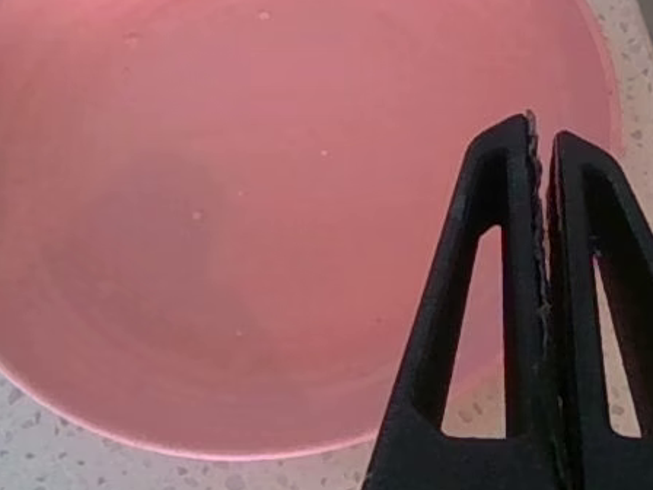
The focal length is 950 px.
How far is the spot at pixel column 349, row 425 from where the picture was taken? Give it in cm. -> The camera is 25.2cm from the spot at pixel column 349, row 425.
Please report the distance between the lens and the spot at pixel column 203, row 337. Give it in cm. -> 28.2cm.
From where this photo was taken, how far away is the spot at pixel column 491, row 394? Give it in cm. -> The spot at pixel column 491, row 394 sits about 26.1cm away.
How far from the camera would you say the spot at pixel column 621, row 6 is? Give it in cm. -> That's 32.3cm.
How far does the spot at pixel column 610, row 2 lie from the point of view of this shot? Give it in cm. -> I'd estimate 32.4cm.
how far is it the spot at pixel column 95, row 88 to the spot at pixel column 48, row 201
Give it in cm. -> Approximately 4.2cm.
Checking: how far is the spot at pixel column 48, row 201 from my camera right now? Give it in cm. -> Close to 30.3cm.
What's the depth of the spot at pixel column 95, row 88 in this frame? Give it in cm. -> The spot at pixel column 95, row 88 sits about 31.8cm away.
